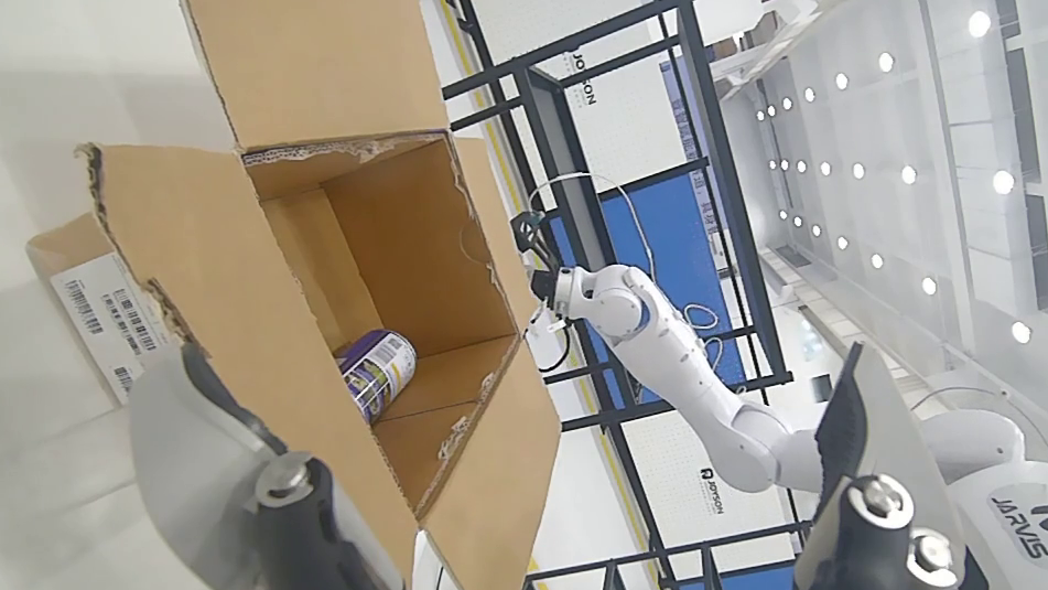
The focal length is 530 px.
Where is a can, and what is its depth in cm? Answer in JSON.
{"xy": [378, 364], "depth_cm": 47.6}
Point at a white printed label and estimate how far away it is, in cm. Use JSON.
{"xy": [119, 323], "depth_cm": 29.2}
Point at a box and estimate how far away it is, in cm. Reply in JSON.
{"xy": [339, 218], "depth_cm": 56.3}
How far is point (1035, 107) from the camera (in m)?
4.01
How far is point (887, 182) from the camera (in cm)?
541.2
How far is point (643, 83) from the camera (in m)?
2.98
